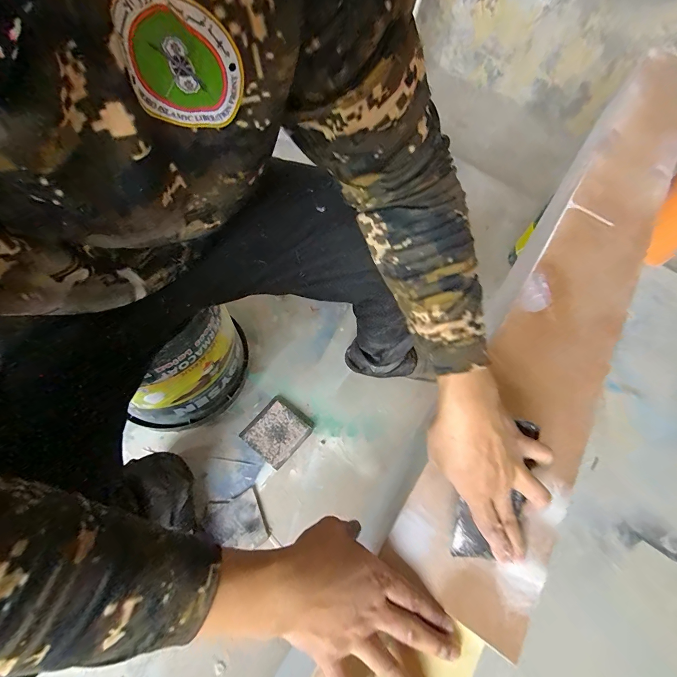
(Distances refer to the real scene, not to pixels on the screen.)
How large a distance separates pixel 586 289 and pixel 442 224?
0.351m

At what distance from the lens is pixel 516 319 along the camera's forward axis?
487mm

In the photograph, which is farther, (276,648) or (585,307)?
(276,648)

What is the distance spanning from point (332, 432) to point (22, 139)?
704mm

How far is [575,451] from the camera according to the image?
0.387 m

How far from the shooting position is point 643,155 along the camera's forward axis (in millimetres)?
699

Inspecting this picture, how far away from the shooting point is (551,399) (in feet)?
1.349

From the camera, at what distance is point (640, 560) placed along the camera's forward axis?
0.710 meters

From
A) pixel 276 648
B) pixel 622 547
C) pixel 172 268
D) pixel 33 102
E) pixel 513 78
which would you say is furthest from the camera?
pixel 513 78

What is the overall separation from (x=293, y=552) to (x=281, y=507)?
44.8cm

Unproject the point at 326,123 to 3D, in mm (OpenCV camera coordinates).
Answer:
(-9, -156, 248)

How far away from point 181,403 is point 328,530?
44.1 cm

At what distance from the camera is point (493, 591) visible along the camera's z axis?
0.331 metres

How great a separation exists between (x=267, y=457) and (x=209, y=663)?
338 millimetres

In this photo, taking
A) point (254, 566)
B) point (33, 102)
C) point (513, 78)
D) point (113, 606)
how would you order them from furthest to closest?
point (513, 78) → point (254, 566) → point (113, 606) → point (33, 102)

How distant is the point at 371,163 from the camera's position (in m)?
0.276

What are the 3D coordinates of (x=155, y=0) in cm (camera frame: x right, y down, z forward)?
(-8.3, -15.4, 15.5)

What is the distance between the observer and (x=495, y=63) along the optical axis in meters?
1.480

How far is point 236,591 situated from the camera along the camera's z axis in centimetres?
24.1

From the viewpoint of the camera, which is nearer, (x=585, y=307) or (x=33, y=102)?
(x=33, y=102)

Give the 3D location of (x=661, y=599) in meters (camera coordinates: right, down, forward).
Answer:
(0.662, 0.535, 0.701)

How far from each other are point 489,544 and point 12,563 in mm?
367

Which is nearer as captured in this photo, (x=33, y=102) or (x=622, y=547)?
(x=33, y=102)
